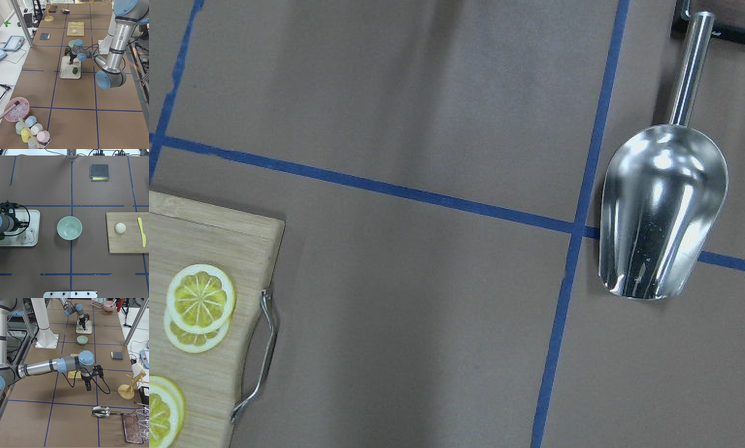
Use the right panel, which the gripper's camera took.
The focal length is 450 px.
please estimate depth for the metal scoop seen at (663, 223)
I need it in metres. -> The depth is 0.366 metres.
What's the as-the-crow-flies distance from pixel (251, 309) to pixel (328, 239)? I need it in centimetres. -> About 8.8 centimetres, straight-line.
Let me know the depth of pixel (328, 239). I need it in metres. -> Pixel (328, 239) sits about 0.409 metres away.
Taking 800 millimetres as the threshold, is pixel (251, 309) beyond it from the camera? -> no
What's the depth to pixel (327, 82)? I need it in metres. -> The camera is 0.422 metres from pixel (327, 82).
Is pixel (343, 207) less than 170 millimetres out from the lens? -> no
